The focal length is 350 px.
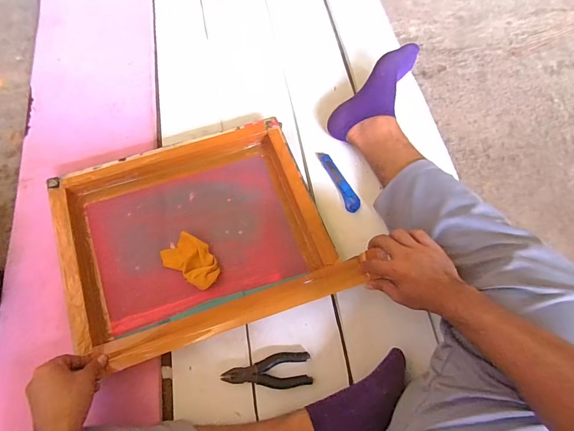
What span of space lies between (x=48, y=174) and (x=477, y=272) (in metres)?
0.762

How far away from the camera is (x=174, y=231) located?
654 millimetres

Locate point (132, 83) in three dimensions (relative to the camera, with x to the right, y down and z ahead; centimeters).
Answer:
(-34.8, -29.4, 74.7)

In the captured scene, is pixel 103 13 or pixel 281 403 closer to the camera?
pixel 281 403

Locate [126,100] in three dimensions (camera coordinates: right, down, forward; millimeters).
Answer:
(-354, -253, 732)

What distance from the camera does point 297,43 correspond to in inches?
33.06

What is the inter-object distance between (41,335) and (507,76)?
1.116m

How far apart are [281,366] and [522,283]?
1.214 feet

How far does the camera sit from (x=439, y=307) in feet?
1.658

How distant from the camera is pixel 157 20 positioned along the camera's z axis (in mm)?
811

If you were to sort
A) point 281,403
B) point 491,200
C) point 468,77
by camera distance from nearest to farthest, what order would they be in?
point 281,403
point 491,200
point 468,77

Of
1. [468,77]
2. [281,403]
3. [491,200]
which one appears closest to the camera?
[281,403]

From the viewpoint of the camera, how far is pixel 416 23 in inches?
35.65

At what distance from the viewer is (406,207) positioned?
0.643 meters

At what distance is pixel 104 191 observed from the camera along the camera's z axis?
628 mm

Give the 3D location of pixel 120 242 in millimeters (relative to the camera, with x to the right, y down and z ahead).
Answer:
(-316, 51, 626)

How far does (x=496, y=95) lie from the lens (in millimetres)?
852

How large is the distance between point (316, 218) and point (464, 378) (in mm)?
321

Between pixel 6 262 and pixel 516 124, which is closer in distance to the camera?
pixel 6 262

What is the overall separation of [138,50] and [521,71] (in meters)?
0.892

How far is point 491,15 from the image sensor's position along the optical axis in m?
0.943

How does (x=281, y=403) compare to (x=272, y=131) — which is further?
(x=272, y=131)

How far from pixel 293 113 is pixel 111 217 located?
432 mm
